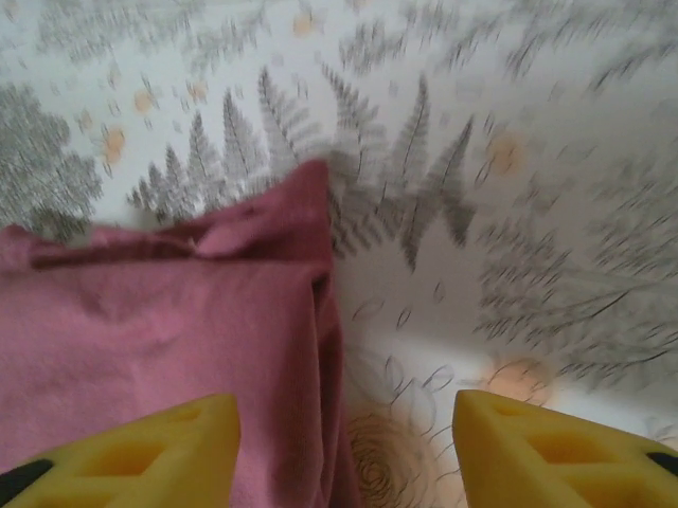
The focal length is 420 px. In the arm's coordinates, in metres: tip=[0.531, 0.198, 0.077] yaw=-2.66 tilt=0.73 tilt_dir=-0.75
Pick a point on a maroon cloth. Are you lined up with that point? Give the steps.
Maroon cloth: at (132, 325)
Spot straight below the gripper: (391, 391)
Error right in the picture ≈ -0.077 m
Error up in the picture ≈ 0.023 m
Picture right, in the arm's axes = (cos(yaw), sin(yaw)) = (cos(-2.66), sin(-2.66)) = (-0.886, -0.463)
Picture up, in the arm's axes = (-sin(yaw), cos(yaw)) = (0.463, -0.886)
Move = error right × picture right + error up × picture up = -0.077 × (-0.886, -0.463) + 0.023 × (0.463, -0.886) = (0.079, 0.015) m
Goal = tip + move = (0.531, 0.198) + (0.079, 0.015) = (0.610, 0.213) m
Length of the move = √(0.079² + 0.015²) = 0.080 m
Lined up (within 0.02 m)? 0.080 ≥ 0.02, so no
